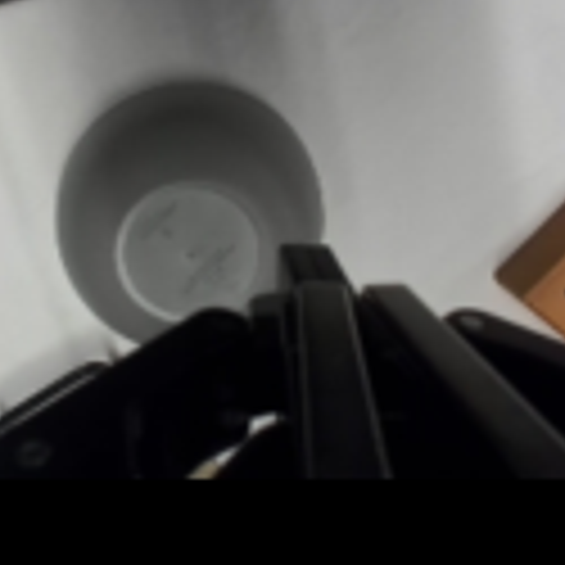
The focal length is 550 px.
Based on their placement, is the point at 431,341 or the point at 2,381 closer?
the point at 431,341

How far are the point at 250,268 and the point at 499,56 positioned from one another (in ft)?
0.676

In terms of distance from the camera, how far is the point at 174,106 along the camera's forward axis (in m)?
0.300

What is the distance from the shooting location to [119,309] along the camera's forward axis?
317 millimetres

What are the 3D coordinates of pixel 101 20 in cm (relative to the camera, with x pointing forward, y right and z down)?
(29.5, -10.6, -15.5)

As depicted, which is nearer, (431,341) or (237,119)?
(431,341)

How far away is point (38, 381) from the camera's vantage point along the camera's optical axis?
1.255 ft

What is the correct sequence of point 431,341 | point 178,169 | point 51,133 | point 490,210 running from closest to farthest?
point 431,341 → point 178,169 → point 51,133 → point 490,210

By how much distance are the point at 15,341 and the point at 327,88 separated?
27.1 cm

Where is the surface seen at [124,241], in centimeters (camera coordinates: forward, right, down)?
(28.9, -8.6, -2.1)

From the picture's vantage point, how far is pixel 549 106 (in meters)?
0.365

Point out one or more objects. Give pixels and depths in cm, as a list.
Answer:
- grey bowl (187, 219): 28.9 cm

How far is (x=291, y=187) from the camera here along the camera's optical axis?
31.3cm

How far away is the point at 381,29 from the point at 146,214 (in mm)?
183

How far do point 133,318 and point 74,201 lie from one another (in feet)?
0.255

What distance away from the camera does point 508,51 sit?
1.136 feet

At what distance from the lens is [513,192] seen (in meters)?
0.384

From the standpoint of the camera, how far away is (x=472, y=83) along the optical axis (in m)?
0.350
